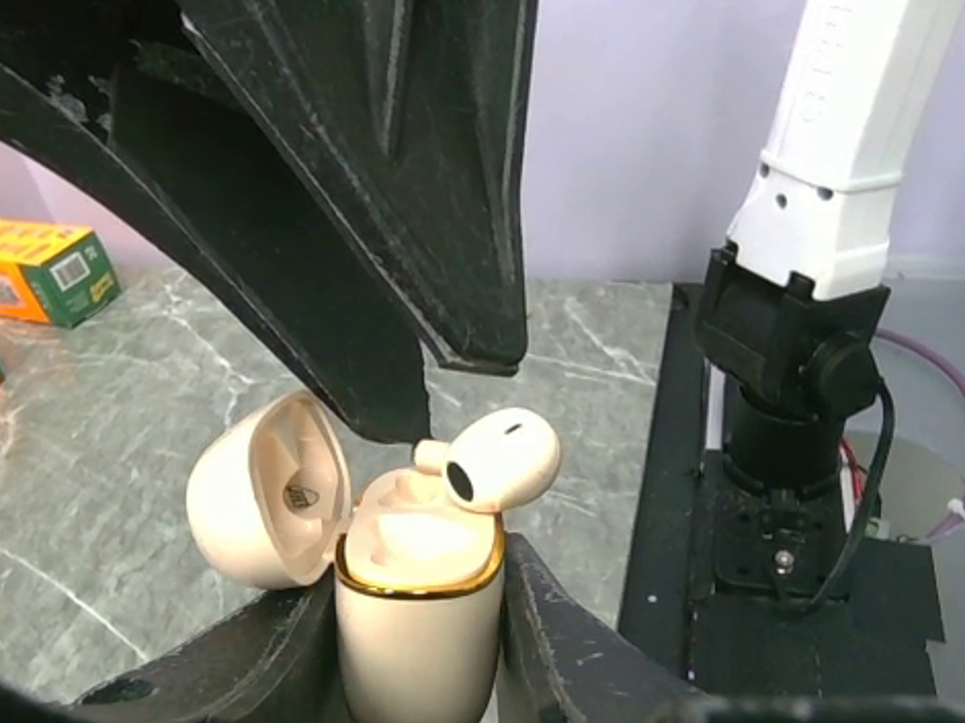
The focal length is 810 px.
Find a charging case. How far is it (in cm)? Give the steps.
Location: (414, 560)
Edge pixels: (245, 420), (491, 692)
Size in the image = √((491 − 245)² + (692 − 420)²) = 367 px
True size ≈ 4.9 cm
Distance from the camera = focal length × true size / size in the image = 810 × 4.9 / 367 = 10.8 cm
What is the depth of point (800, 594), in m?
0.424
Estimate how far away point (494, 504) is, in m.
0.117
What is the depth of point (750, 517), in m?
0.464
